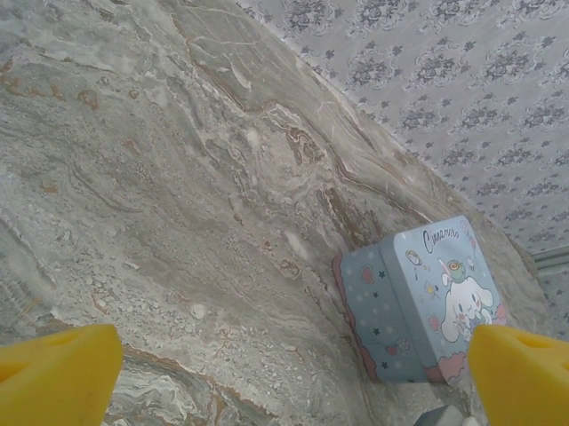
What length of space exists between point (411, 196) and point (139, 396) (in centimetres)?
42.2

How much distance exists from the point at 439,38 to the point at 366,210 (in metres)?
0.235

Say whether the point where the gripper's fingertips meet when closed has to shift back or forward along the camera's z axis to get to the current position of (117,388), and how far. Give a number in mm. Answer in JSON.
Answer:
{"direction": "forward", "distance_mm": 102}

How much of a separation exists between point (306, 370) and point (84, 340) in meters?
0.231

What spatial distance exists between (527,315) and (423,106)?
0.435 m

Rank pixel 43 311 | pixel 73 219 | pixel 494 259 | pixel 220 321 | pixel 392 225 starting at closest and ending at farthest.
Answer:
pixel 43 311 < pixel 73 219 < pixel 220 321 < pixel 392 225 < pixel 494 259

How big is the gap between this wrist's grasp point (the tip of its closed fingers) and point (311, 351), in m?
0.214

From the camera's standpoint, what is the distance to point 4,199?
0.192 m

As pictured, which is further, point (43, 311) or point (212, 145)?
point (212, 145)

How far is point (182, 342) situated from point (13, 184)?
0.137m

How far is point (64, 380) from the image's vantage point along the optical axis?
0.073 meters

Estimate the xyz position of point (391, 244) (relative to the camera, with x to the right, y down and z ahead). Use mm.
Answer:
(86, 26, 291)

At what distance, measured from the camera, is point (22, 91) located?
0.218 metres

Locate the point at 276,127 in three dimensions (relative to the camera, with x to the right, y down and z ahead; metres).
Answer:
(-0.013, -0.090, 0.364)

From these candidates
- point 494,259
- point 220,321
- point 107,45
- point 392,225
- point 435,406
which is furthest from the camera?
point 494,259

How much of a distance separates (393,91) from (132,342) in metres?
0.458

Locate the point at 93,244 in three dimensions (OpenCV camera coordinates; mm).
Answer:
(-120, 19, 213)

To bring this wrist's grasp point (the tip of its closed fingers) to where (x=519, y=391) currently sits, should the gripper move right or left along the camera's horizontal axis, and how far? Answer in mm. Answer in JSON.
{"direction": "right", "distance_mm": 48}

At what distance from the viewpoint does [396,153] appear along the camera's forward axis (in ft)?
1.704

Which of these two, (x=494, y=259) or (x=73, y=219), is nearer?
(x=73, y=219)

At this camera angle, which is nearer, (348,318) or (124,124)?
(124,124)

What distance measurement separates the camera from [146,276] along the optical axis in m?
0.227

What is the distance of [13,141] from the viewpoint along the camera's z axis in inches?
8.08

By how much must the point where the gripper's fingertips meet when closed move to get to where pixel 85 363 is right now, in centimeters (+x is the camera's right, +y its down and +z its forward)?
(-4.8, 0.0, -1.3)

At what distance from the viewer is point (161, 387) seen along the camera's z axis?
20.9 cm

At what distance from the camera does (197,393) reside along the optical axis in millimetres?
221

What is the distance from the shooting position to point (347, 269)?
330 mm
